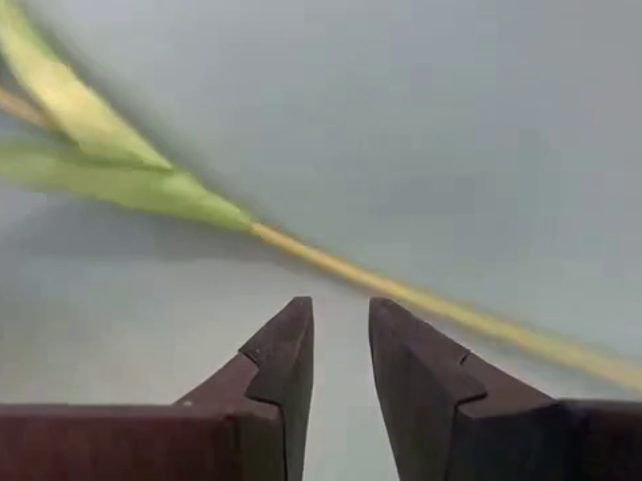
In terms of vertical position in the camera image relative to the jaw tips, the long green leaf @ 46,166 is further up.
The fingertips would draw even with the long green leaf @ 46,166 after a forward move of 55 mm.
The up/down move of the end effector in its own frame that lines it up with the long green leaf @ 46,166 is 29 mm up.
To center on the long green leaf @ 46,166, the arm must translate left.
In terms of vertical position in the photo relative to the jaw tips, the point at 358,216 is further up.
